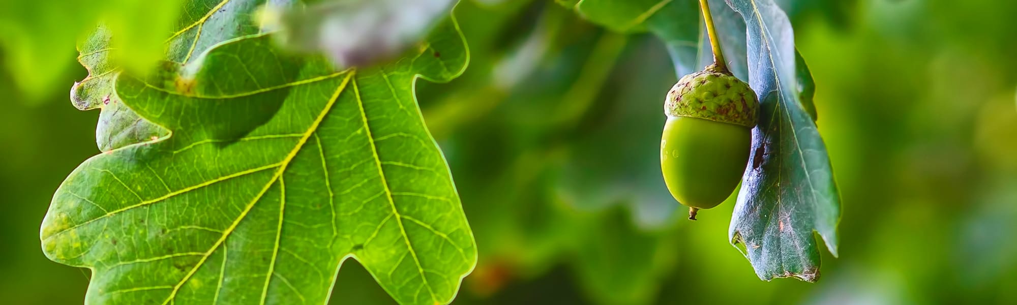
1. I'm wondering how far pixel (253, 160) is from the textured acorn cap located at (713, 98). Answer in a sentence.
It's about 9 centimetres.
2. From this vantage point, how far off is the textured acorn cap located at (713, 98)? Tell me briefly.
Looks like 22 centimetres.
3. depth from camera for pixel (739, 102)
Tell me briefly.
Approximately 22 centimetres.
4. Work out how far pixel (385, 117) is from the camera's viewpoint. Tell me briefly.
25 centimetres or so.
